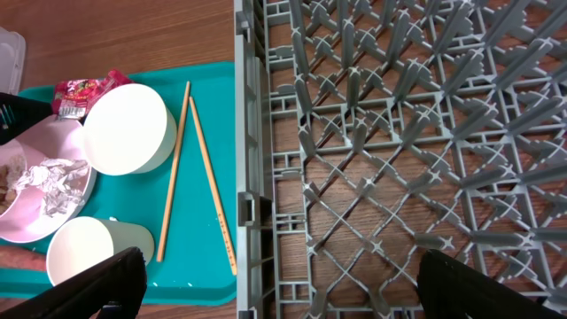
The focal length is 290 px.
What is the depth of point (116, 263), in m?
0.080
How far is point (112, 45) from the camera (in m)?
0.462
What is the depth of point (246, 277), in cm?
23.1
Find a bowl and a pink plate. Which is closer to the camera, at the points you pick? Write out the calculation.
Bowl: at (130, 128), depth ~ 38.1 cm
Pink plate: at (54, 136), depth ~ 42.8 cm
Depths: 38.1 < 42.8
Answer: bowl
